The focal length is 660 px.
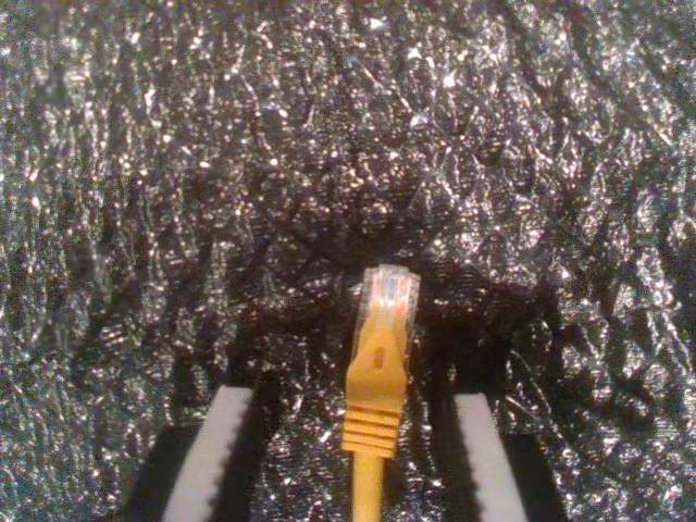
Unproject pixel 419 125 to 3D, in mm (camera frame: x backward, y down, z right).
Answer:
(-137, -28, 13)

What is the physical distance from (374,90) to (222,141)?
0.109 feet

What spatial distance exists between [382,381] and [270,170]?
0.161 feet

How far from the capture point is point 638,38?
0.441 feet

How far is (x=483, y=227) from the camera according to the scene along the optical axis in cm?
14.1

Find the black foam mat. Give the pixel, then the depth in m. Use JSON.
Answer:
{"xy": [164, 163], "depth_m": 0.138}

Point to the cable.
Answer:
[375, 371]

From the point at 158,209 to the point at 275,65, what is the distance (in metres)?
0.039

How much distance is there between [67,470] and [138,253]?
0.051 m

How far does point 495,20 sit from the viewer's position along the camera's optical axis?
0.135 metres

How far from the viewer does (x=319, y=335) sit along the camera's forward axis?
144 millimetres

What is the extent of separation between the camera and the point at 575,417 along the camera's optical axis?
0.149 m

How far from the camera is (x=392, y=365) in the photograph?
12.7 centimetres

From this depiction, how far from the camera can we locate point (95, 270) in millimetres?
140

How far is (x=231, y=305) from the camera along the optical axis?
0.142 m

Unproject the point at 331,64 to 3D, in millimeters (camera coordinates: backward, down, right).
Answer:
(-136, -40, -5)
